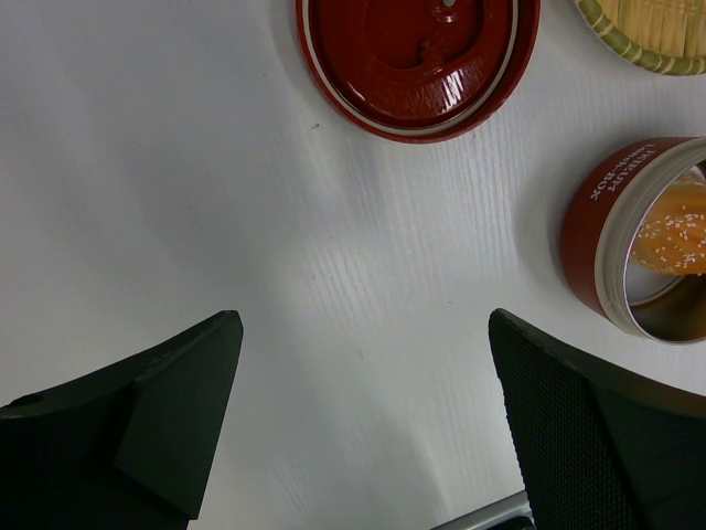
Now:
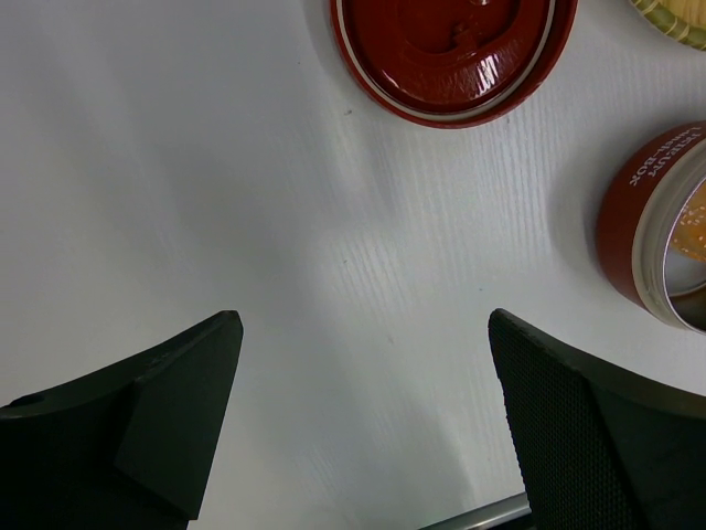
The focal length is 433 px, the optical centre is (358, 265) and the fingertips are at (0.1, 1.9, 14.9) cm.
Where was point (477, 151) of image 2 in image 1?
[445, 166]
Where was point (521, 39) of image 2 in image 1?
[485, 56]
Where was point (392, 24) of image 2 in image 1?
[359, 39]
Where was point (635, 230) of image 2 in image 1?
[597, 242]
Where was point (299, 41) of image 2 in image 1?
[265, 54]
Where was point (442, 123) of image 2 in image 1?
[410, 137]
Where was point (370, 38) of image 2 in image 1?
[337, 52]
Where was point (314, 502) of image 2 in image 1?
[284, 523]
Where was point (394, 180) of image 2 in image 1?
[362, 194]
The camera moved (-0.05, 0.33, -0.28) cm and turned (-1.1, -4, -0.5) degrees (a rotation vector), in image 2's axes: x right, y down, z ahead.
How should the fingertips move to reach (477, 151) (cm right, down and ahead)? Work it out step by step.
Same point in image 1: (445, 166)
Lens distortion: small
With the camera's turn undone = (445, 166) rotated by (1.1, 4, 0.5) degrees = (478, 156)
Disparity in y = 156 - 151 = 5 px, too small to triangulate
Estimated depth: about 23.7 cm
Right of the camera = (x - centre x) * depth / focal length = (477 - 358) * 23.7 / 433 = 6.5 cm
Down from the camera = (y - centre y) * depth / focal length = (151 - 265) * 23.7 / 433 = -6.2 cm
Offset = (right, down, depth) - fingertips = (6.5, -6.2, 23.7) - (0.1, 1.9, 14.9) = (6.4, -8.1, 8.8) cm
Between the fingers? no
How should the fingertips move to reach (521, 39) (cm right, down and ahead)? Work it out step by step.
Same point in image 1: (485, 56)
Lens distortion: small
With the camera's turn undone = (485, 56) rotated by (1.1, 4, 0.5) degrees = (522, 42)
Disparity in y = 42 - 39 = 3 px, too small to triangulate
Estimated depth: about 21.2 cm
Right of the camera: about 8.1 cm
Down from the camera: about -11.2 cm
Offset = (right, down, depth) - fingertips = (8.1, -11.2, 21.2) - (0.1, 1.9, 14.9) = (8.0, -13.1, 6.3) cm
Between the fingers? no
